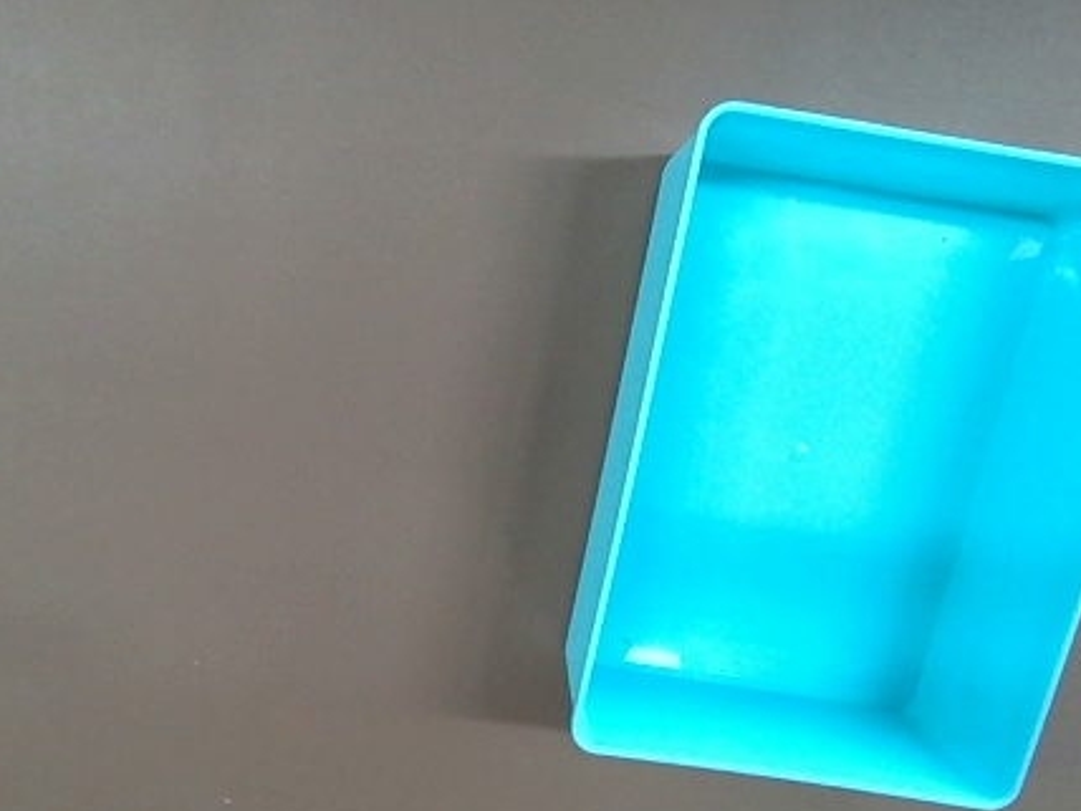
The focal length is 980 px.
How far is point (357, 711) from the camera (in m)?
0.618
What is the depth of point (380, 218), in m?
0.544
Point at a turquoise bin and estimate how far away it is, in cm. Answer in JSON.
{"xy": [897, 352], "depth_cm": 55.2}
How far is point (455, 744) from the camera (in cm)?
62.2
